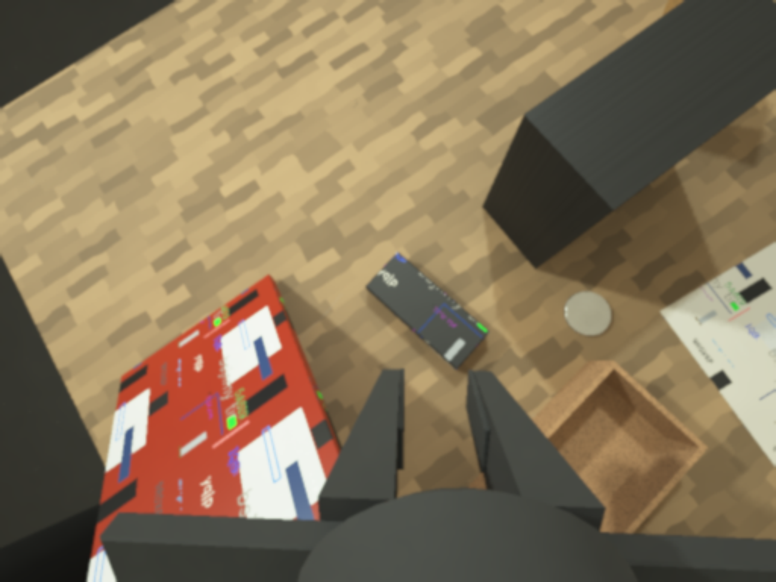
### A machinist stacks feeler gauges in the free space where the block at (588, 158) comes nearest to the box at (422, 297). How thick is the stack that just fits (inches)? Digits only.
2

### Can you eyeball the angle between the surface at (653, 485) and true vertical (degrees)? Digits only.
1

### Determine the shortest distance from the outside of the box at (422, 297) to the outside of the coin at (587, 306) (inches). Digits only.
2

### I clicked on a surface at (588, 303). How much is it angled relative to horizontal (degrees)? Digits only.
0

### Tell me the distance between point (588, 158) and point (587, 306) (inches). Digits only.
4

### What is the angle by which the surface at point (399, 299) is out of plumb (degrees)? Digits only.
90

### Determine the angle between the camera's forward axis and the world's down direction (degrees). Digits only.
12

